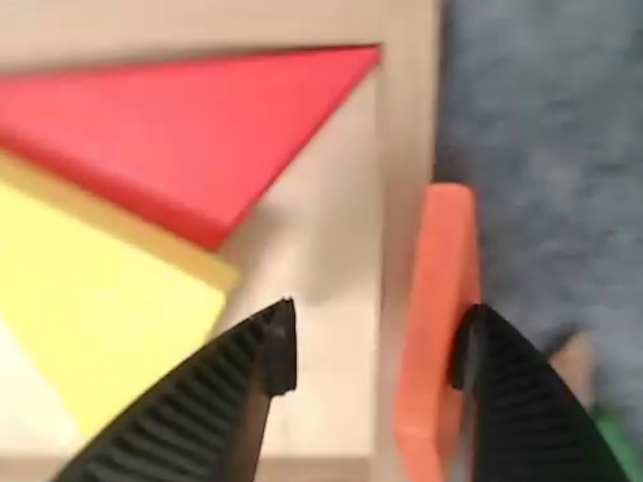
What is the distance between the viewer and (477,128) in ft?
0.40

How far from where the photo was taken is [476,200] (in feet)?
0.42

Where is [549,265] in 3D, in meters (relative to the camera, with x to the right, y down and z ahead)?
(0.051, 0.005, 0.132)

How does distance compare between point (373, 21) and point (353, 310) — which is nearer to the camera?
point (373, 21)

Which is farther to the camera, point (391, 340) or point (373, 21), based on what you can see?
point (391, 340)

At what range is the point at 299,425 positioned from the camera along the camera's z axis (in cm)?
15.1

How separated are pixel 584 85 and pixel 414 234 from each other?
0.146 feet

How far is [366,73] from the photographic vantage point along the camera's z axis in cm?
11.4

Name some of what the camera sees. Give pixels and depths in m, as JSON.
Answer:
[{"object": "red triangle", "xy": [175, 128], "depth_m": 0.118}]

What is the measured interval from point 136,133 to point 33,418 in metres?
0.08

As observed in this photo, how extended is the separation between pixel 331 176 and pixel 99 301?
0.179 ft

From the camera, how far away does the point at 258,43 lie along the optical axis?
11.2 centimetres

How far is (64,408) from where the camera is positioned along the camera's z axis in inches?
5.86

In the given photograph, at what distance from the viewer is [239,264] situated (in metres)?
0.13

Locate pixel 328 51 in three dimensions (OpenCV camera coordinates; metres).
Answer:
(0.001, -0.036, 0.111)

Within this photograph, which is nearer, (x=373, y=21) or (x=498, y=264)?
(x=373, y=21)

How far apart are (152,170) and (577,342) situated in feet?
0.34

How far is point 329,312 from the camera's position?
5.42 inches
